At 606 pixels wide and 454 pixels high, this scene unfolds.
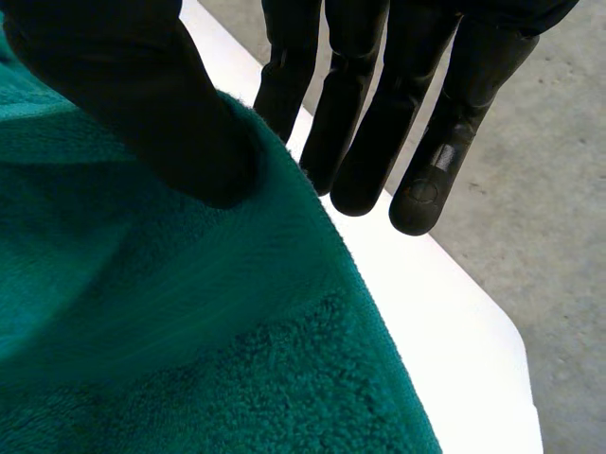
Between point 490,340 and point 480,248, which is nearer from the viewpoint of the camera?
point 490,340

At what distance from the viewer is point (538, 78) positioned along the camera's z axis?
49.8 centimetres

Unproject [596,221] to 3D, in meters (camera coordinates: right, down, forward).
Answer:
(0.422, -0.003, 0.526)

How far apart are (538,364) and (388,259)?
38.7 cm

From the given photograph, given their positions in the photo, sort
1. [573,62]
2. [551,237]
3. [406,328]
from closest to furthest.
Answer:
[406,328] < [573,62] < [551,237]

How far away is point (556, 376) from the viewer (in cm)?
62.7

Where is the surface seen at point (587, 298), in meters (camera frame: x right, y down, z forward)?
(0.440, 0.114, 0.565)

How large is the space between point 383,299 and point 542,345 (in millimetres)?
398

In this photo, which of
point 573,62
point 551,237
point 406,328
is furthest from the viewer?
point 551,237

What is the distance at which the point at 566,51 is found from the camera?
1.562ft

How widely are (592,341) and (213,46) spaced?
751mm

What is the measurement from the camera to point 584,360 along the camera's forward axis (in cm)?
59.9

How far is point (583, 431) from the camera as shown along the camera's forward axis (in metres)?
0.640

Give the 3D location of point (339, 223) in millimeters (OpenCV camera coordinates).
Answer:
(48, 0, 455)

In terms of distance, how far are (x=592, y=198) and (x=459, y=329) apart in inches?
10.71

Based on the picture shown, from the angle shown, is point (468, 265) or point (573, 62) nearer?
point (573, 62)

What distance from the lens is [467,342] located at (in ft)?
1.525

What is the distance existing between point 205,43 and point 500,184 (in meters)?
0.494

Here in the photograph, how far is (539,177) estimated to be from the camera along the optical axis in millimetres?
538

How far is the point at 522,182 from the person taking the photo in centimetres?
54.8

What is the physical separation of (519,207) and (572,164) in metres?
0.089

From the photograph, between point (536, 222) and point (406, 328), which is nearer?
point (406, 328)

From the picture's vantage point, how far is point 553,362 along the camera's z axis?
621mm
